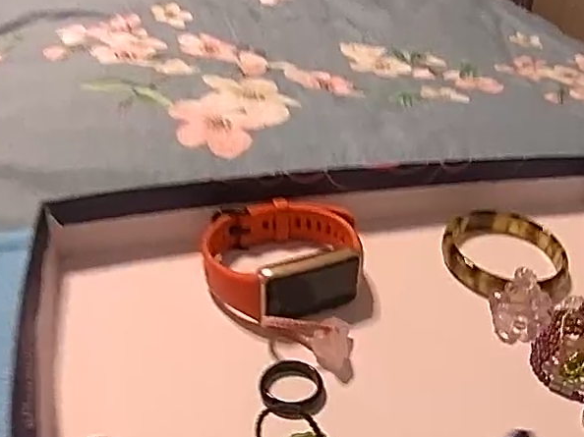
> width of the orange smartwatch in centimetres?
6.2 cm
> What depth would a depth sensor at the camera report for the orange smartwatch in centimetres?
22.9 cm
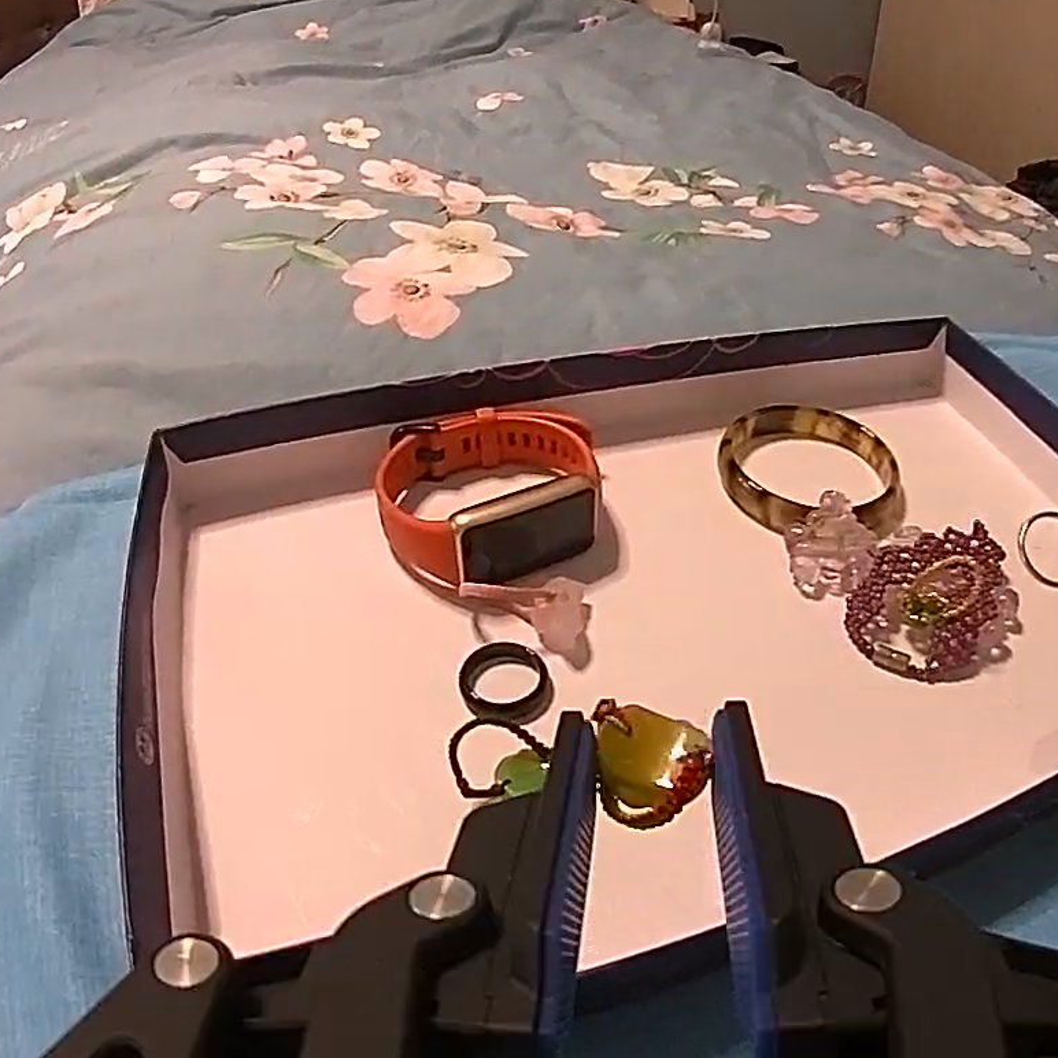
> width of the pink charm at column 832, row 551 in centimetres?
2.7 cm
> What depth would a depth sensor at the camera report for the pink charm at column 832, row 551 in centimetres?
24.1 cm
